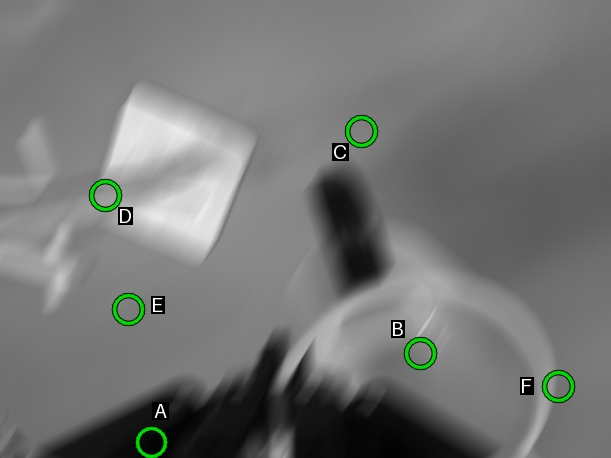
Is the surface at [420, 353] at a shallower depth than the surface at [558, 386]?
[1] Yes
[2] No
[1] Yes
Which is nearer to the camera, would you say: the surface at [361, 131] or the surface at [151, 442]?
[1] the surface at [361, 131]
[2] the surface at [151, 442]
[2] the surface at [151, 442]
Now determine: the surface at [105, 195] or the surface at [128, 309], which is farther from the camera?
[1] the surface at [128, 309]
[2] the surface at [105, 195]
[1] the surface at [128, 309]
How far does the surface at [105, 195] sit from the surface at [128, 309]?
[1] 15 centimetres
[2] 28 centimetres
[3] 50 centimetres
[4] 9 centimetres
[2] 28 centimetres
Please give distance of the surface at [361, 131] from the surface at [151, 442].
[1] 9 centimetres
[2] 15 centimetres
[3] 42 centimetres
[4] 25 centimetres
[3] 42 centimetres
